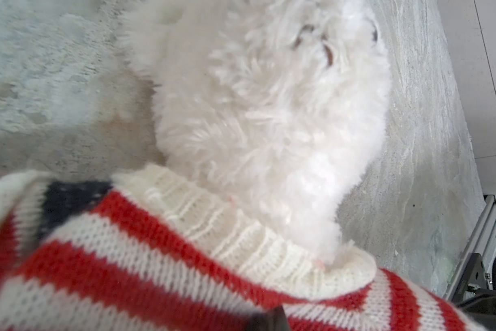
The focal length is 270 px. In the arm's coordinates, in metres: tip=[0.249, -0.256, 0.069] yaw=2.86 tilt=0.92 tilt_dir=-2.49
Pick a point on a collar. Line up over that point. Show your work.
Collar: pixel (248, 239)
Spot straight below the gripper: (186, 289)
Gap right in the picture ≈ -0.014 m (measured in the arm's xy plane; from this camera angle, the point appears right of the landing spot)
Gap up in the picture ≈ 0.025 m
Picture right, in the arm's axes = (cos(yaw), sin(yaw)) = (cos(2.86), sin(2.86)) = (-0.961, 0.278)
Picture up, in the arm's axes = (-sin(yaw), cos(yaw)) = (-0.278, -0.961)
Move = gap right · picture right + gap up · picture up = -0.014 · (-0.961, 0.278) + 0.025 · (-0.278, -0.961) = (0.007, -0.028) m
Goal = tip + move = (0.249, -0.256) + (0.007, -0.028) = (0.256, -0.284) m
Length of the move = √(0.007² + (-0.028)²) = 0.029 m
Lined up before the move (within 0.02 m)? 0.029 ≥ 0.02, so no
